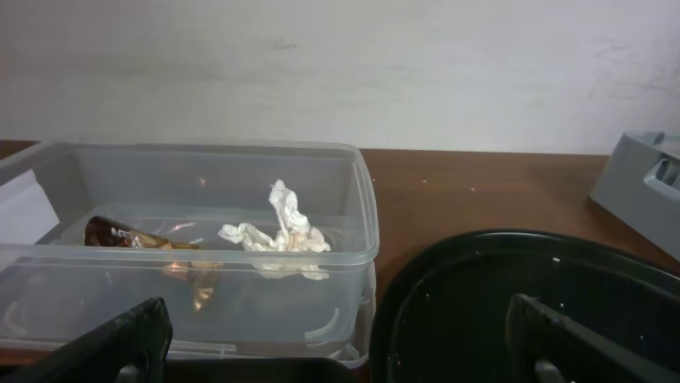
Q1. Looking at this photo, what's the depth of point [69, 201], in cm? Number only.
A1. 37.0

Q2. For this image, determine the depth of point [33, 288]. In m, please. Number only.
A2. 0.235

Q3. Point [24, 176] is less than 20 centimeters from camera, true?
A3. Nope.

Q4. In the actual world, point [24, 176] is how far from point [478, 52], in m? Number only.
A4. 0.614

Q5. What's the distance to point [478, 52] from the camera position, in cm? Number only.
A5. 56.4

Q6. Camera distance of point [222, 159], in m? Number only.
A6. 0.367

